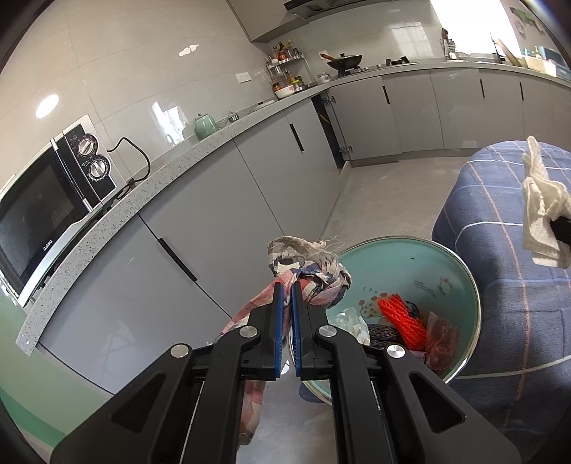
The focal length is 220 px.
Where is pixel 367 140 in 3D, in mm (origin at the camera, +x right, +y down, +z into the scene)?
(667, -778, 1612)

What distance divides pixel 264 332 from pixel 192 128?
1.37 metres

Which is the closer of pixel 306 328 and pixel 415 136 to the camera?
pixel 306 328

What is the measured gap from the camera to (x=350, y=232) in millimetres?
1230

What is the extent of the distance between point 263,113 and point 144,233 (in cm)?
61.6

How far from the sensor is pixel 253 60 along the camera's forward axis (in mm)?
1555

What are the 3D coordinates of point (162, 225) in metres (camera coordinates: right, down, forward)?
(-0.294, -0.022, 0.469)

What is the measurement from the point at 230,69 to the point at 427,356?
6.405 ft

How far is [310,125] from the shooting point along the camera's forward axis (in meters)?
1.14

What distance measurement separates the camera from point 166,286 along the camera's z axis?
0.47m

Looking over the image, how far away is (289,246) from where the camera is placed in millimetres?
183

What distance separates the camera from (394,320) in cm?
28.8

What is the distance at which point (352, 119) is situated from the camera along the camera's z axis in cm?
154.1

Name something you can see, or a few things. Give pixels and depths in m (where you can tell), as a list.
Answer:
- white paper towel (539, 214)
- red net (402, 318)
- black microwave (43, 207)
- teal trash bin (460, 271): 0.192 m
- speckled grey countertop (186, 157): 0.492 m
- knotted plaid rag (307, 268): 0.138 m

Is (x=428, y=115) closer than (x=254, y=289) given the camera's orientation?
No

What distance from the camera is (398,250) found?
0.28 m

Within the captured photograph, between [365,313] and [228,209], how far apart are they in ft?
1.58

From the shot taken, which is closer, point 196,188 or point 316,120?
point 196,188
